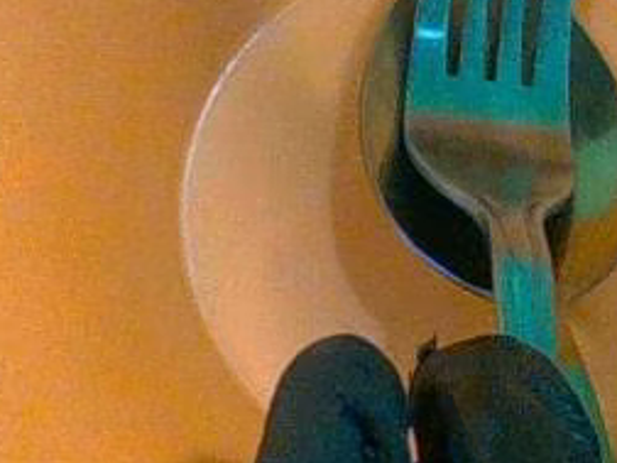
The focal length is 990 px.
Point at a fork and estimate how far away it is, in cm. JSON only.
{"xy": [486, 121], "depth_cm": 14.8}
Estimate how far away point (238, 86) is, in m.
0.150
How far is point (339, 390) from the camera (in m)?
0.082
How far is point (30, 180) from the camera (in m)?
0.125
